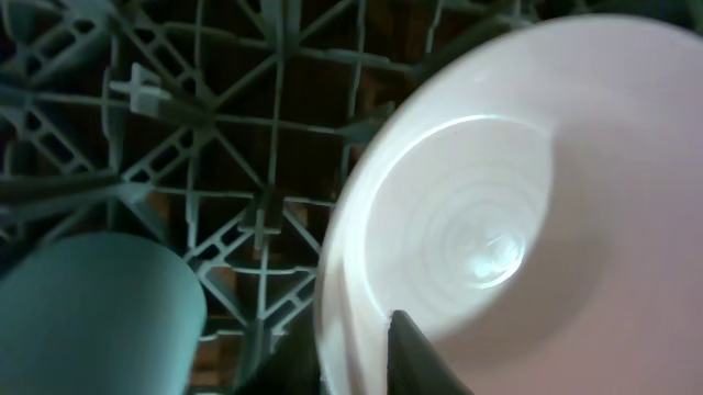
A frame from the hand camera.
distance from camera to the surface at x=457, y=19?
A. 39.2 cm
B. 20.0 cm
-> B. 20.0 cm
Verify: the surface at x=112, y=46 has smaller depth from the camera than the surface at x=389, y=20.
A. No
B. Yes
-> B. Yes
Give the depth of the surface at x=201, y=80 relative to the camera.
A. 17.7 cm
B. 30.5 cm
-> A. 17.7 cm
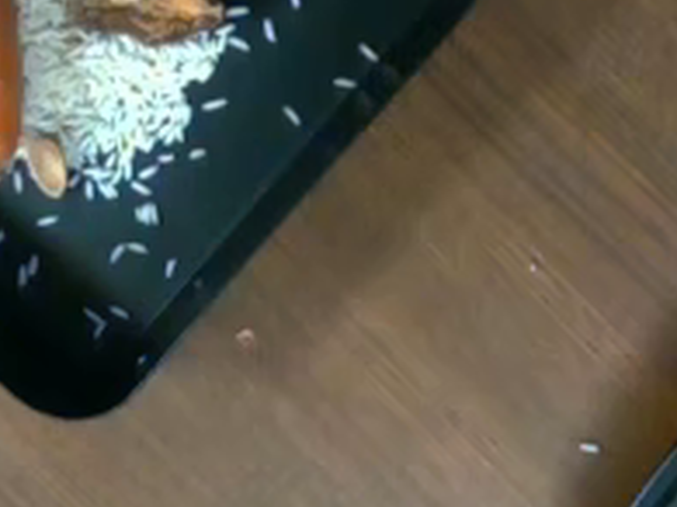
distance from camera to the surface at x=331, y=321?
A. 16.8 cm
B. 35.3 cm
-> B. 35.3 cm
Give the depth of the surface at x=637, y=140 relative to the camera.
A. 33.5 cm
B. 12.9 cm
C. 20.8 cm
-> A. 33.5 cm
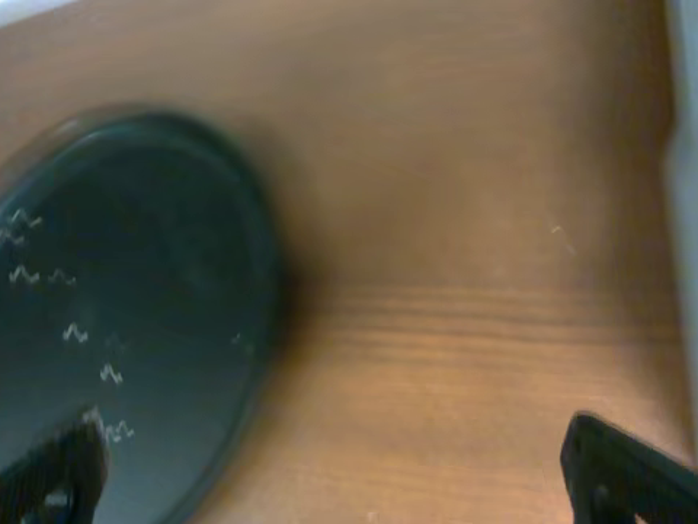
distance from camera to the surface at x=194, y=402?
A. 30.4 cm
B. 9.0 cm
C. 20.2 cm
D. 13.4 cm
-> A. 30.4 cm
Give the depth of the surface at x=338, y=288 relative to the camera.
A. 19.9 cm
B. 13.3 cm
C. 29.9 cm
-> C. 29.9 cm
